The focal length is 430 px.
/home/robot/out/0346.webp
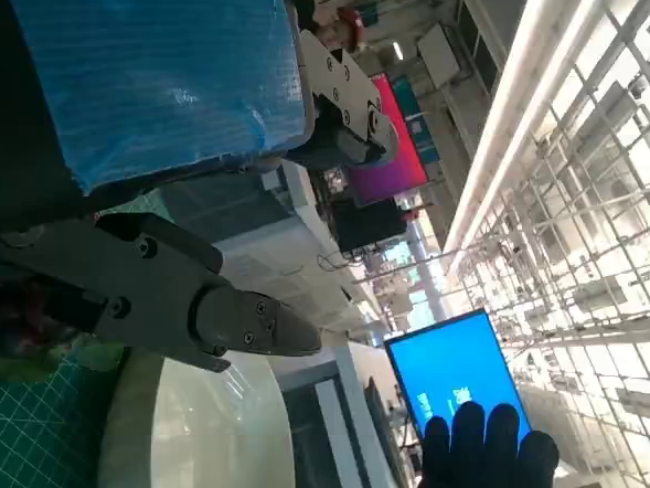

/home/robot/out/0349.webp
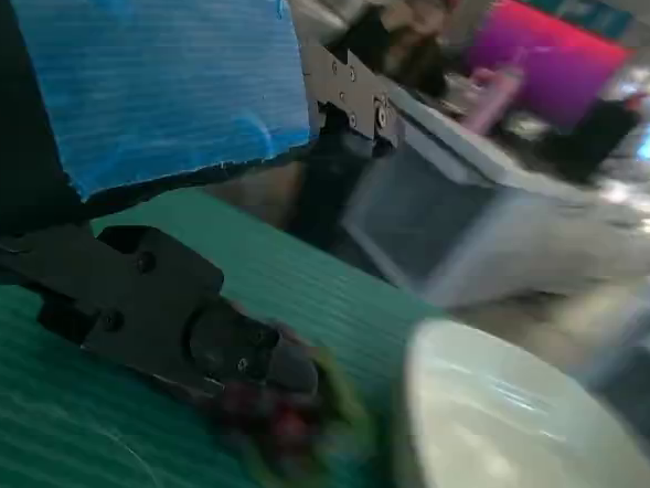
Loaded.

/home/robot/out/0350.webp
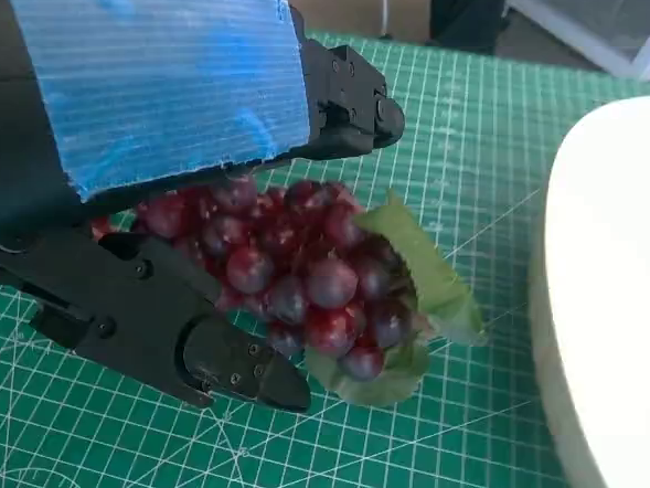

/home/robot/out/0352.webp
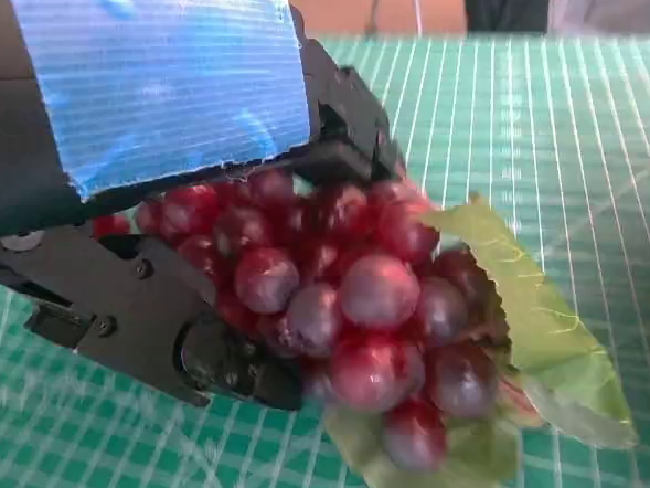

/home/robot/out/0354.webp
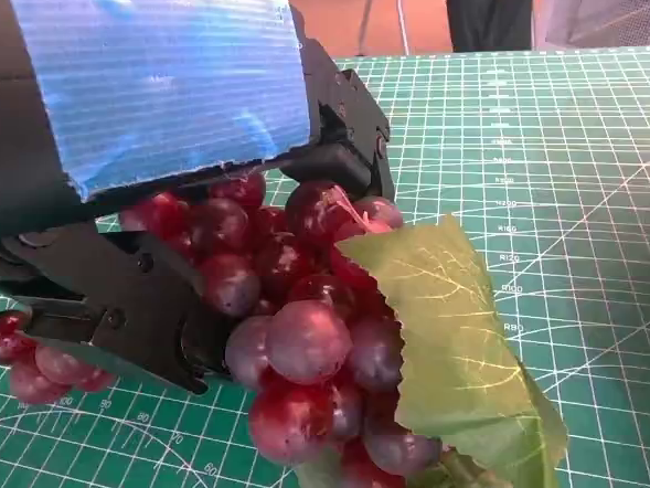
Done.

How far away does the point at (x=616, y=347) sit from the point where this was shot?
0.136m
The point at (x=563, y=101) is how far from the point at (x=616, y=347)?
0.155m
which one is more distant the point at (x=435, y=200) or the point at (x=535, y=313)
the point at (x=435, y=200)
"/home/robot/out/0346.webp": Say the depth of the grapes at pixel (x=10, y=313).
0.211m
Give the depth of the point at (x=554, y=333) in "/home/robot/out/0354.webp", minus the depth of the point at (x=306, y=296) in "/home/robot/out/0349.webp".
-0.248m
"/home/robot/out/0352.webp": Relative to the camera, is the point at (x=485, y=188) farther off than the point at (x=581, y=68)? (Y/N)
N
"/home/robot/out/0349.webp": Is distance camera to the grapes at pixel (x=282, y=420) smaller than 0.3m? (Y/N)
Y
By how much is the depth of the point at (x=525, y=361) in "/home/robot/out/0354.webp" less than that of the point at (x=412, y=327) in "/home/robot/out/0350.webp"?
0.031m
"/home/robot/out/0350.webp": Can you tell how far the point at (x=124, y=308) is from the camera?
0.079m
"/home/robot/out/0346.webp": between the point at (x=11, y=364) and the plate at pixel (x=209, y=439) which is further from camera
the plate at pixel (x=209, y=439)
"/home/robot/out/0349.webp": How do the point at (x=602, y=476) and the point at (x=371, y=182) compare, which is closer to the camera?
the point at (x=602, y=476)
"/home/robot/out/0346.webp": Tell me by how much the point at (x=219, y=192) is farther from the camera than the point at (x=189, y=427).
1.655m
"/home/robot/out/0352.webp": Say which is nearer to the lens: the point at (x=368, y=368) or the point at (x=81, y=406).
the point at (x=368, y=368)
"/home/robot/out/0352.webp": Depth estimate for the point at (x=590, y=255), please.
0.163m
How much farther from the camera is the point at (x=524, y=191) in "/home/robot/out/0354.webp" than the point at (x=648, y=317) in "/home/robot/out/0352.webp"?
0.046m
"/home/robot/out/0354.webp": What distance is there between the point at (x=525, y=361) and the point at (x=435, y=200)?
0.081m
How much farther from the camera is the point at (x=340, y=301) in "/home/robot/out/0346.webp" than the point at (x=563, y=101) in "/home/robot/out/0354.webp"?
3.007m
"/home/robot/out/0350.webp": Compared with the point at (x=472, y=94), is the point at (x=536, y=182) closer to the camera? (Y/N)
Y
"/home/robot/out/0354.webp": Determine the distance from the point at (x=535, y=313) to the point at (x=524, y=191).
0.065m
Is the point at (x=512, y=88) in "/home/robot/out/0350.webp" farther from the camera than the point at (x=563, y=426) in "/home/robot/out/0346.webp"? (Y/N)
N
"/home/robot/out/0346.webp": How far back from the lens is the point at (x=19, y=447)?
0.207m
